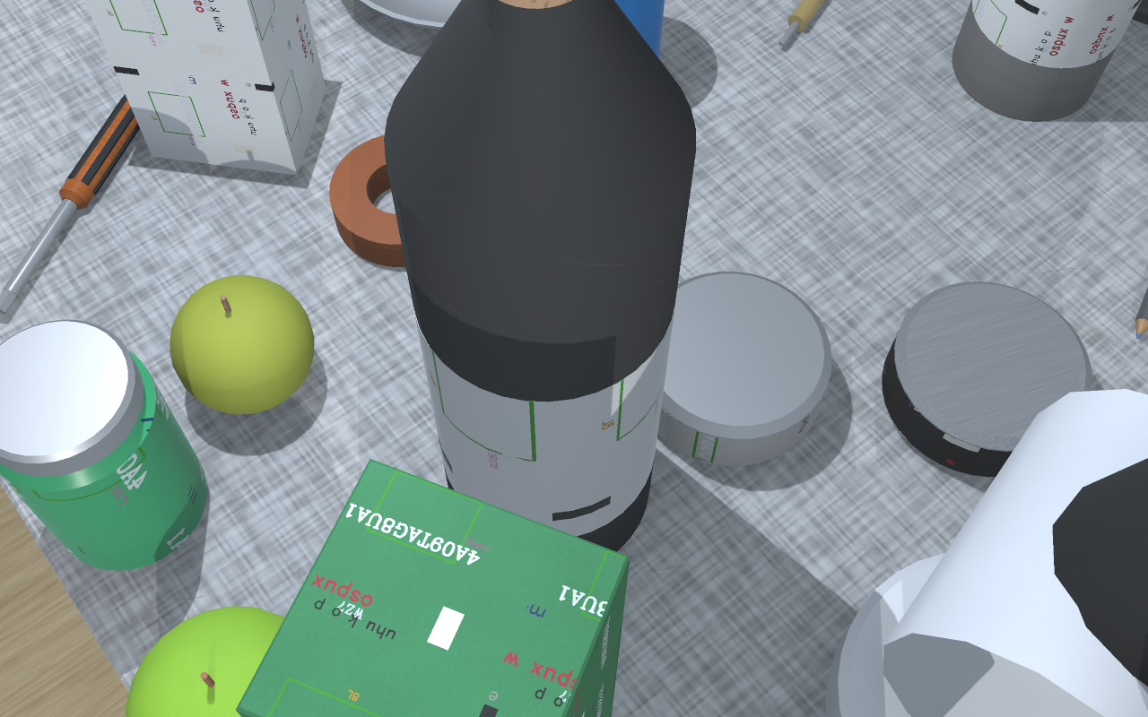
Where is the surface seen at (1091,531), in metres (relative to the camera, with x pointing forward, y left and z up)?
(0.345, -0.139, -0.046)

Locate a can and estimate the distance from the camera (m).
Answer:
(742, 369), 0.550 m

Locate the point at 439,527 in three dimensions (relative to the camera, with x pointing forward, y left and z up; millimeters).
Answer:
(319, 33, -42)

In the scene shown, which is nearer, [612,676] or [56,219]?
[612,676]

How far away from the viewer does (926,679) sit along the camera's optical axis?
0.386 m

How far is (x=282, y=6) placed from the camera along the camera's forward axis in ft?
1.929

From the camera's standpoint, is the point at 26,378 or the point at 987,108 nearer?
the point at 26,378

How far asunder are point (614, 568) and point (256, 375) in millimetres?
270

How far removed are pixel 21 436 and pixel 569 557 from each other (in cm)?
24.0

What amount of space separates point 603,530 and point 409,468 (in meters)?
0.101

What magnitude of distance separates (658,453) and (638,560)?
5.2cm

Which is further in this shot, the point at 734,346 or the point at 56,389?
the point at 734,346

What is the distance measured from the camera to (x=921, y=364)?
0.552 m

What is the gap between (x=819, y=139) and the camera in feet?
2.165

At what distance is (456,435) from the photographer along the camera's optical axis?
1.496 feet

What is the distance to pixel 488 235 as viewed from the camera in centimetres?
33.7

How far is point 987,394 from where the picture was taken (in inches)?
21.45

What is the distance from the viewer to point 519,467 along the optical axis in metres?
0.450
